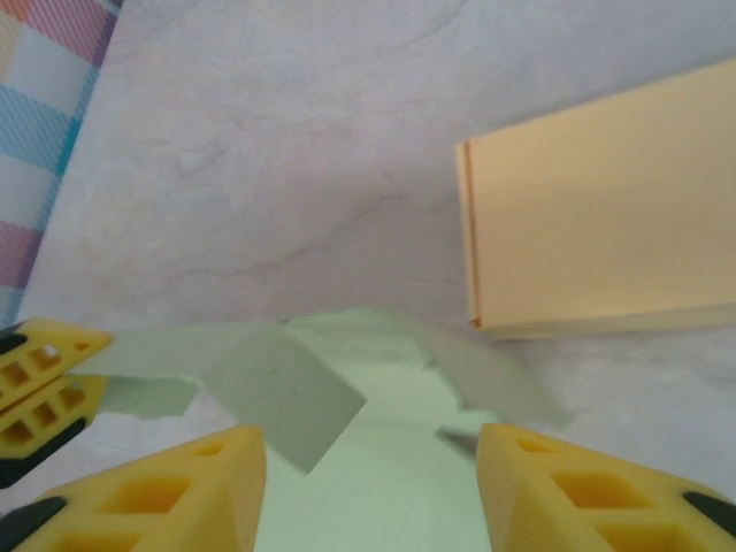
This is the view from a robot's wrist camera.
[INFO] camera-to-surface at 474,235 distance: 22.7 cm.
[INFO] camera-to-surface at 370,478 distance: 27.4 cm.
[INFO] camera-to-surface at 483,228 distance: 22.5 cm.
